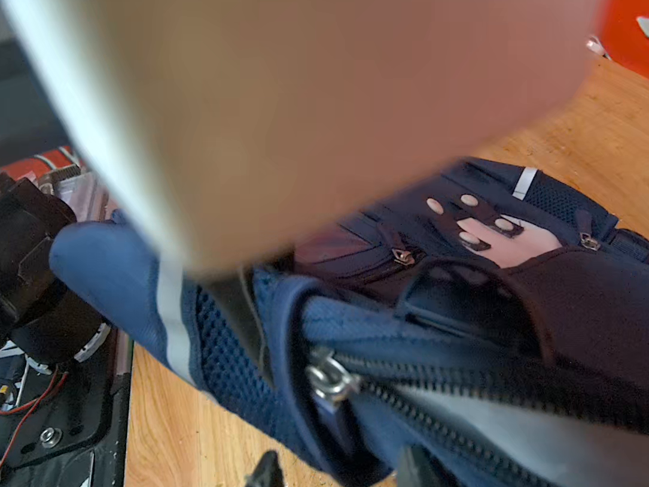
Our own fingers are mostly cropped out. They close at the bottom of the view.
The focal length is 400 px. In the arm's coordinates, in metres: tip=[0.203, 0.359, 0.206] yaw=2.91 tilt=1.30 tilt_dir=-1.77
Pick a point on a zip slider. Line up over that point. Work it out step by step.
Zip slider: pixel (331, 379)
Where the gripper would land: (340, 478)
Error right in the image: about 0.000 m
Error up in the image: about 0.012 m
Image right, in the arm's axes = (cos(yaw), sin(yaw)) = (cos(2.91), sin(2.91)) = (-0.973, 0.230)
Image up, in the arm's axes = (-sin(yaw), cos(yaw)) = (-0.230, -0.973)
Move = error right * image right + error up * image up = 0.000 * (-0.973, 0.230) + 0.012 * (-0.230, -0.973) = (-0.003, -0.012) m
Goal = tip + move = (0.203, 0.359) + (-0.003, -0.012) = (0.200, 0.347) m
Distance to move = sqrt((-0.003)^2 + (-0.012)^2) = 0.012 m
Already lined up (within 0.02 m)? 0.012 < 0.02, so yes
